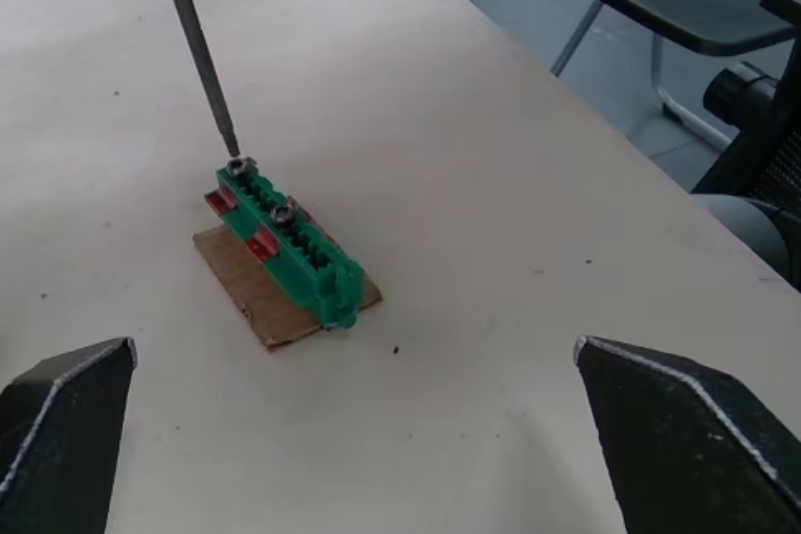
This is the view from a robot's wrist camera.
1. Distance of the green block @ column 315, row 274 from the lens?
13cm
